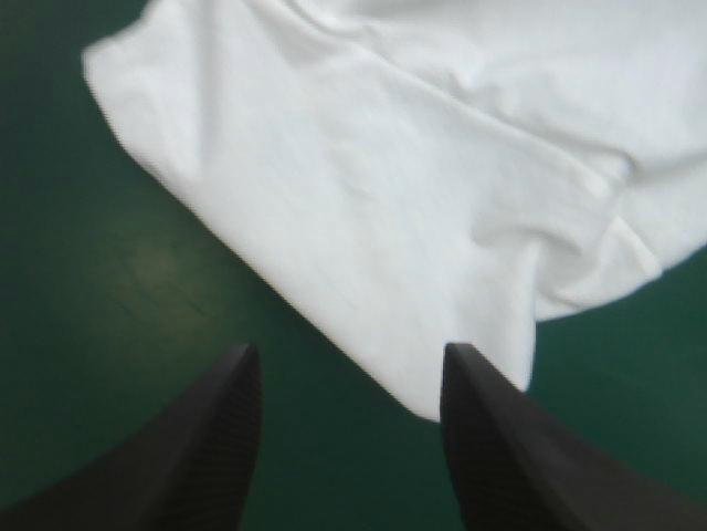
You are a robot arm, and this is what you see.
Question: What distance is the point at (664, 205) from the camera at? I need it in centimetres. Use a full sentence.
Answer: Seen from the camera, the point at (664, 205) lies at a depth of 21.3 centimetres.

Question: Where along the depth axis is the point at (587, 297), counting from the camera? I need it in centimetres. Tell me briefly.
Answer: The depth at the point at (587, 297) is 22.0 centimetres.

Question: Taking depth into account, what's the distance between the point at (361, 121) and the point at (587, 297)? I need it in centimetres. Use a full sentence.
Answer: distance from the point at (361, 121) to the point at (587, 297) is roughly 11.4 centimetres

